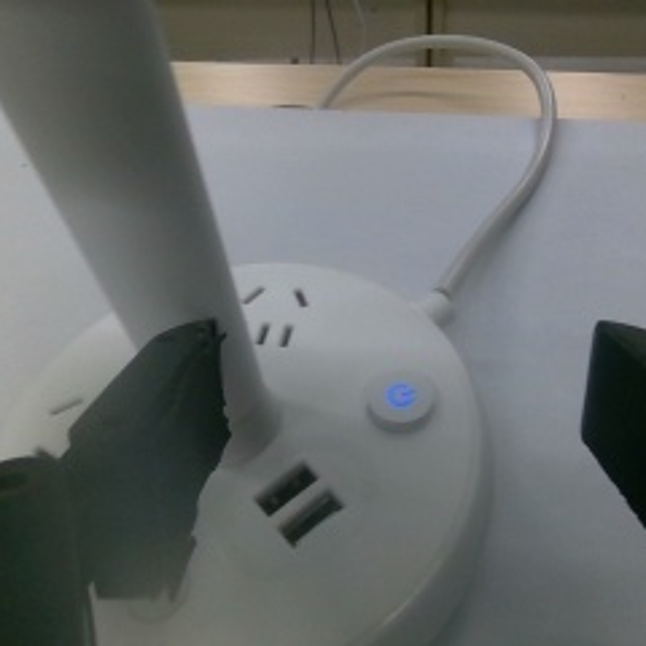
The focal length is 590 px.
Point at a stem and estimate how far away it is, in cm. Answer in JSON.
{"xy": [92, 162], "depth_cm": 7.8}
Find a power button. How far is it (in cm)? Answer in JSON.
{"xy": [397, 397], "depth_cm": 13.1}
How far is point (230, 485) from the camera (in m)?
0.122
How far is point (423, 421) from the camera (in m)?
0.128
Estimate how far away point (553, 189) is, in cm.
23.4
